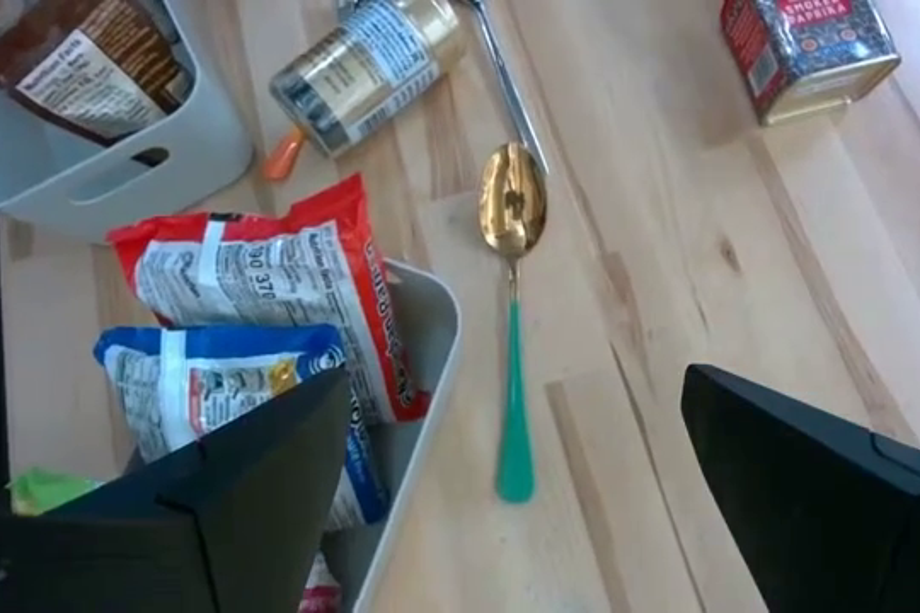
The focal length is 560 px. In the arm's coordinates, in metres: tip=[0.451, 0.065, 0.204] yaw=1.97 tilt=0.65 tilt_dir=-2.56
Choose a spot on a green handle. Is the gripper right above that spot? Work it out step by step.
Green handle: at (515, 409)
Where the gripper would land: (548, 439)
Gap right in the picture: about -0.017 m
Gap up in the picture: about 0.016 m
Picture right, in the arm's axes = (cos(yaw), sin(yaw)) = (cos(1.97), sin(1.97)) = (-0.389, 0.921)
Picture up, in the arm's axes = (-sin(yaw), cos(yaw)) = (-0.921, -0.389)
Move = gap right * picture right + gap up * picture up = -0.017 * (-0.389, 0.921) + 0.016 * (-0.921, -0.389) = (-0.008, -0.022) m
New position = tip + move = (0.451, 0.065) + (-0.008, -0.022) = (0.443, 0.043) m
Distance to move = sqrt((-0.008)^2 + (-0.022)^2) = 0.023 m
Lined up (within 0.02 m)? 0.023 >= 0.02, so no
